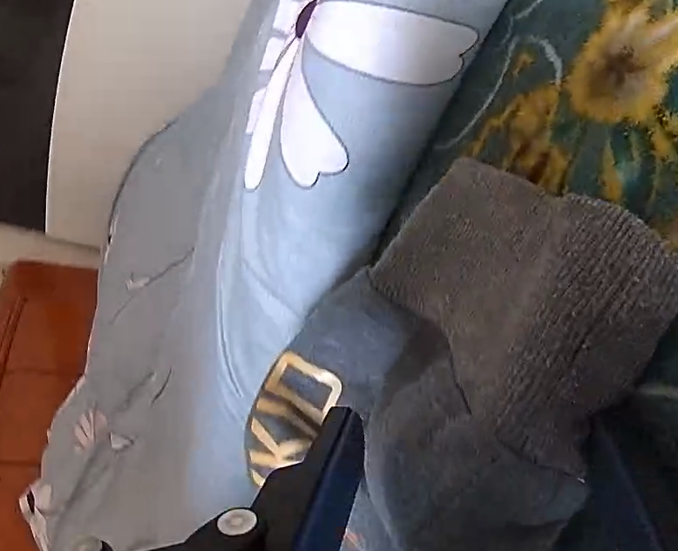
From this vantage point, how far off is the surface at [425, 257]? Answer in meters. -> 0.145 m
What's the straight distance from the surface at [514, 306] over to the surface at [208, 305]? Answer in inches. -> 14.2 in
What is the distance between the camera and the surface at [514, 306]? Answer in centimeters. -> 11.1 cm
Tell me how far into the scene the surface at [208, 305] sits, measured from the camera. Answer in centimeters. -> 43.9 cm
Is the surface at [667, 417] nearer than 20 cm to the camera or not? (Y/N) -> Y
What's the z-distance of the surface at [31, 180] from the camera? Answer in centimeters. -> 159.8 cm
